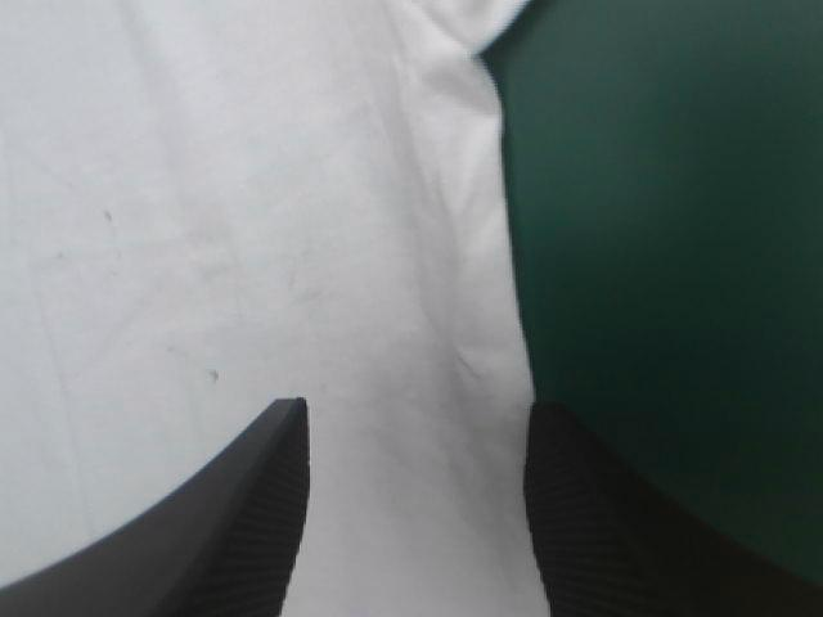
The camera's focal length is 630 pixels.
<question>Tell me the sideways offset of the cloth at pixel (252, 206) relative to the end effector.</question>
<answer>4.0 cm left</answer>
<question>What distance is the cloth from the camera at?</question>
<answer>approx. 15.6 cm</answer>
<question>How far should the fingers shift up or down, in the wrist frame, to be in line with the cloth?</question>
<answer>3.5 cm up</answer>
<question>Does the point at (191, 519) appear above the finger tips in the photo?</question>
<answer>no</answer>
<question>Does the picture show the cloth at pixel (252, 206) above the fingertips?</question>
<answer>yes</answer>
